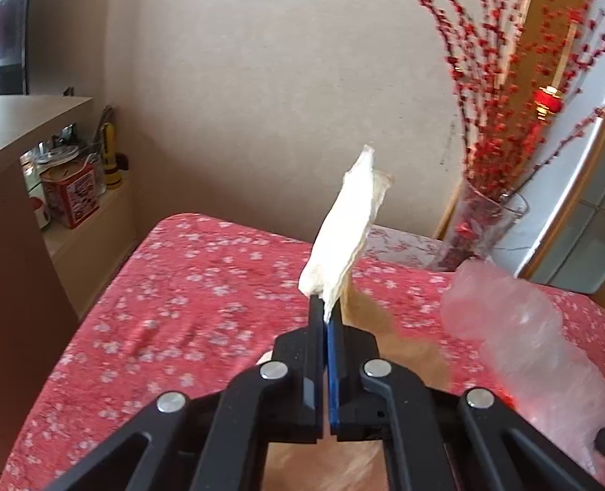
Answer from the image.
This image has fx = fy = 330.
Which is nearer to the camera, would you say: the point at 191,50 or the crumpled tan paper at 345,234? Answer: Pretty sure it's the crumpled tan paper at 345,234.
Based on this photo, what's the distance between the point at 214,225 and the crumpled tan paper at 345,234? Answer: Around 248 mm.
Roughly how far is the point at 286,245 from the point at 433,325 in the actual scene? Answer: They're about 166 mm apart.
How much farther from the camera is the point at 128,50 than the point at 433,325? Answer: 387 mm more distance.
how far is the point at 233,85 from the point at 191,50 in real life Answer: About 145 mm apart.
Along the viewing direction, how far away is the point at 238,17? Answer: I'd estimate 612 mm.
